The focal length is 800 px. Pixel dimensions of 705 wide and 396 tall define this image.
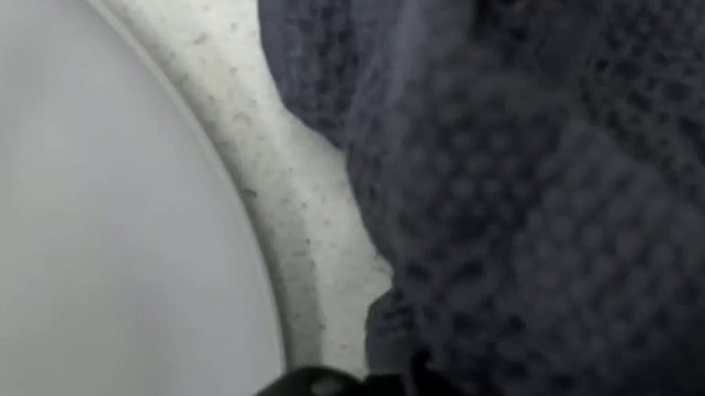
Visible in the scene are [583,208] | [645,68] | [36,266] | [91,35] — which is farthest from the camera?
[36,266]

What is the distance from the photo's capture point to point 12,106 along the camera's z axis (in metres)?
0.182

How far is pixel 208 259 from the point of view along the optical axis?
0.187 metres

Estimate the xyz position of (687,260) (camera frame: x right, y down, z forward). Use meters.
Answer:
(0.040, 0.008, 0.096)

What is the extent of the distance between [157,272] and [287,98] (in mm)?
54

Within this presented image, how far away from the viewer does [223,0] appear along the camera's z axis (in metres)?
0.181

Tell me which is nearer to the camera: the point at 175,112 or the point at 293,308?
the point at 175,112

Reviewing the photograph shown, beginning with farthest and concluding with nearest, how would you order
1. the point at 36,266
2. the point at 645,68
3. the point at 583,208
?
the point at 36,266 → the point at 645,68 → the point at 583,208

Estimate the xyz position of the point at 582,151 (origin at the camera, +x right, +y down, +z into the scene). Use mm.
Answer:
(29, -6, 103)

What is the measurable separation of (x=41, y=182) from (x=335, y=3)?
0.083 metres

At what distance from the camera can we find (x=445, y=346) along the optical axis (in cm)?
11.0

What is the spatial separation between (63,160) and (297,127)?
55 mm

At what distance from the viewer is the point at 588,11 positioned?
0.113 m

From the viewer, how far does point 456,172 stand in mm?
104

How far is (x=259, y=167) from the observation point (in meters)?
0.192

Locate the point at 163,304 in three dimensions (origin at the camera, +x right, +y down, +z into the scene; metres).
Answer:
(-0.046, 0.026, 0.194)

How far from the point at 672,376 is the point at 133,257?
0.431 ft

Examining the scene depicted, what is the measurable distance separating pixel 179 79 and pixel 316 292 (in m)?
0.062

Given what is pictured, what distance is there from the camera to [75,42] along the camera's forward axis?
17.3 centimetres

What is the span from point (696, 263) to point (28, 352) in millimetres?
165

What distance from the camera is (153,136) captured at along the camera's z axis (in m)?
0.179

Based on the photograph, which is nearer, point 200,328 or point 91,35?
point 91,35

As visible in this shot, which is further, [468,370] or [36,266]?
[36,266]
